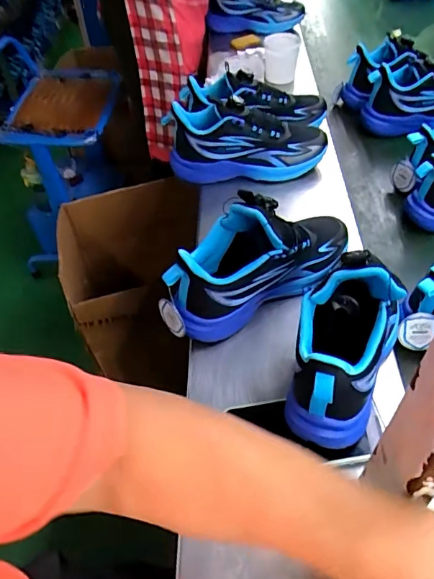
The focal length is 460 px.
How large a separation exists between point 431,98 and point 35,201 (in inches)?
44.39

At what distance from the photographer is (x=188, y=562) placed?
40.6 cm

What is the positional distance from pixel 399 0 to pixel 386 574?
187.8cm

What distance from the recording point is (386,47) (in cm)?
91.1

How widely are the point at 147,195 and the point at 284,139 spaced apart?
0.50 m

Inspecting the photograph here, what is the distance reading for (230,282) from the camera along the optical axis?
503 mm

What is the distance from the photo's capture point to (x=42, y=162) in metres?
1.30

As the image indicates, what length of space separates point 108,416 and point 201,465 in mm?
55

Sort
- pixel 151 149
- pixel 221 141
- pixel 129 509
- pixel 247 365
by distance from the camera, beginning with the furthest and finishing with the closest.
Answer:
1. pixel 151 149
2. pixel 221 141
3. pixel 247 365
4. pixel 129 509

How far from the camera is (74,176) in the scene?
5.045 ft

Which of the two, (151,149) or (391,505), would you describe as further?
(151,149)

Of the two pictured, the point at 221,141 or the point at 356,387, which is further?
the point at 221,141

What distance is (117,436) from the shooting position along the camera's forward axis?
0.23m

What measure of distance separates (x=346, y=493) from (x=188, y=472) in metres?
0.08

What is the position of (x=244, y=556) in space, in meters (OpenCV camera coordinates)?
(0.024, 0.235, 0.407)

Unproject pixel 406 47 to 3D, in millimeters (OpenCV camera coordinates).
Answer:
(372, -477, 892)

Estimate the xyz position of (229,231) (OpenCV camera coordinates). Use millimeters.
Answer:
(15, -70, 557)

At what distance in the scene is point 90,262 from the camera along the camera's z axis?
1.28 meters

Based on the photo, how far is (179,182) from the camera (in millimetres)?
1143

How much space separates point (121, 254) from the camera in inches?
51.08

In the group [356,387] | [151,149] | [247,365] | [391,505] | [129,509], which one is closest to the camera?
[391,505]

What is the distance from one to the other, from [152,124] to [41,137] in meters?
0.29
